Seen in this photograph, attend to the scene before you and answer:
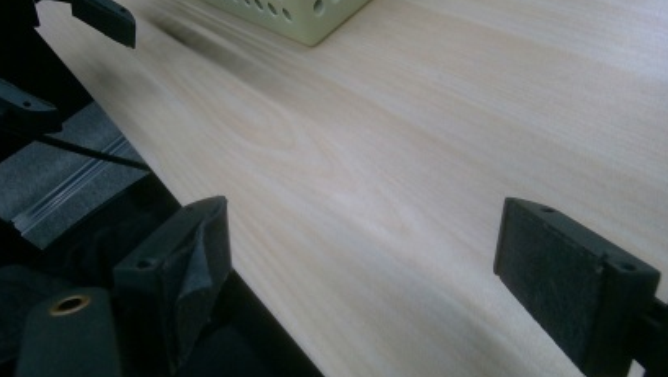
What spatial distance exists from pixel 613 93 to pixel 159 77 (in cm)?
27.6

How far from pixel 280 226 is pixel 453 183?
0.081 meters

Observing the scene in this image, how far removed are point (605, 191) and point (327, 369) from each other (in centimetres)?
12.8

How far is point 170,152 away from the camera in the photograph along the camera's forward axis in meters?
0.213

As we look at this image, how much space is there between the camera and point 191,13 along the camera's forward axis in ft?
0.979

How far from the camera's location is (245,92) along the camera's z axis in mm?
226

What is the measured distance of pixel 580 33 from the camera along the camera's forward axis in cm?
18.7

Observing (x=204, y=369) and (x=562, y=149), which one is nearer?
(x=562, y=149)

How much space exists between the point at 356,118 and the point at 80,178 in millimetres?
1377

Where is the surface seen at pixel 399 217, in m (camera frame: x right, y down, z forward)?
(0.029, 0.013, 0.156)

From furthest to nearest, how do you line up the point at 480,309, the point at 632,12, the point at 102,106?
1. the point at 102,106
2. the point at 632,12
3. the point at 480,309

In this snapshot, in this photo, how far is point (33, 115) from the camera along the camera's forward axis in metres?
0.180

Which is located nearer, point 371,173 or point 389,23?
point 371,173

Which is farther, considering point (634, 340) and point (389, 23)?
point (389, 23)

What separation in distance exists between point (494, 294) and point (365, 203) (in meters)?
0.064

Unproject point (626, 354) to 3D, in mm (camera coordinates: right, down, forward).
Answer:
(54, 31, 65)

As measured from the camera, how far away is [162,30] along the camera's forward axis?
0.971 ft

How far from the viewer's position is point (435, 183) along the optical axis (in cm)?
16.0

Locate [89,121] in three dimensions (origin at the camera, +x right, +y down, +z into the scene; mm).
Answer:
(-893, -244, 1275)

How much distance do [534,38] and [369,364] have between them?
7.29 inches

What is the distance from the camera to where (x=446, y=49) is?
204 millimetres

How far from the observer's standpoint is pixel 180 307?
6.6 cm

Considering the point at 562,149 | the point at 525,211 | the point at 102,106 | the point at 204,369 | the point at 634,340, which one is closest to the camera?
the point at 634,340
